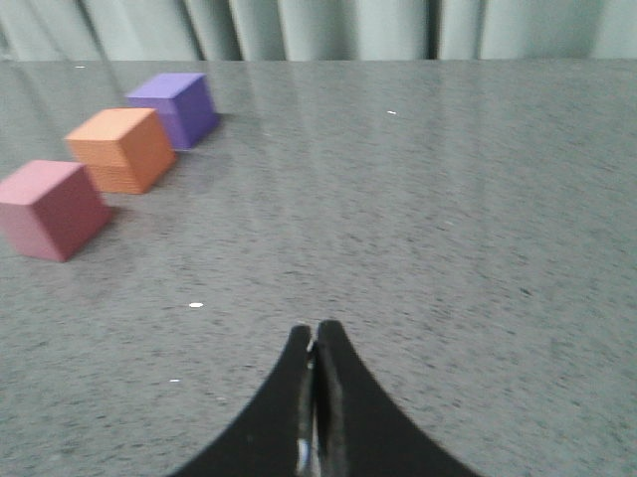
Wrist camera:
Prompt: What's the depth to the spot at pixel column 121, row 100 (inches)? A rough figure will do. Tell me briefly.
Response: Estimated at 26 inches.

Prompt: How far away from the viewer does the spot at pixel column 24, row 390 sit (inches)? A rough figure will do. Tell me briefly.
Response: Somewhere near 12 inches.

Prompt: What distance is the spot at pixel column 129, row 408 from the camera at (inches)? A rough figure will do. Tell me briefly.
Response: 11 inches, roughly.

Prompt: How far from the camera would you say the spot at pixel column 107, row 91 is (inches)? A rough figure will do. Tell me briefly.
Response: 28 inches or so.

